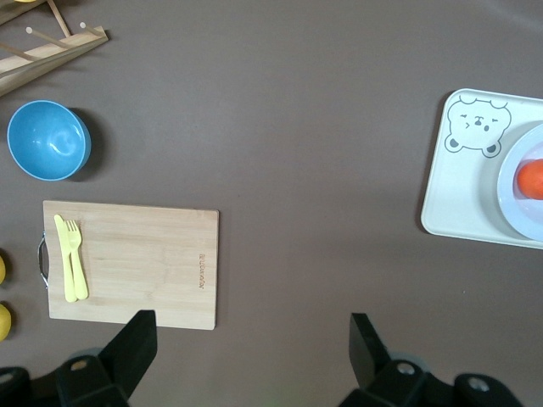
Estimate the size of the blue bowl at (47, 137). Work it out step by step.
Actual size ≈ 13.1 cm
Edge pixels: (20, 167), (74, 114)
Apparent size = √((74 − 20)² + (167 − 114)²) = 76 px
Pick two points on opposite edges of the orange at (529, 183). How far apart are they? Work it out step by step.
Actual size ≈ 6.1 cm
Edge pixels: (529, 162), (529, 197)
Apparent size = 197 − 162 = 35 px
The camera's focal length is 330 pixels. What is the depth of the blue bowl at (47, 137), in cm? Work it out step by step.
Distance from the camera = focal length × actual size ÷ apparent size = 330 × 13.1 ÷ 76 = 56.9 cm
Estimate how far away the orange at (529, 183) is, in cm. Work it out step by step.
Distance from the camera = focal length × actual size ÷ apparent size = 330 × 6.1 ÷ 35 = 57.5 cm
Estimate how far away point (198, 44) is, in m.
0.576
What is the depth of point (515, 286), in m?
0.630
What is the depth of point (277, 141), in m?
0.599
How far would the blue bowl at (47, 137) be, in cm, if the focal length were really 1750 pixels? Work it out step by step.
Distance from the camera = focal length × actual size ÷ apparent size = 1750 × 13.1 ÷ 76 = 301.6 cm
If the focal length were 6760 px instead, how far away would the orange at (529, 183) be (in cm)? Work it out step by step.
Distance from the camera = focal length × actual size ÷ apparent size = 6760 × 6.1 ÷ 35 = 1178.2 cm
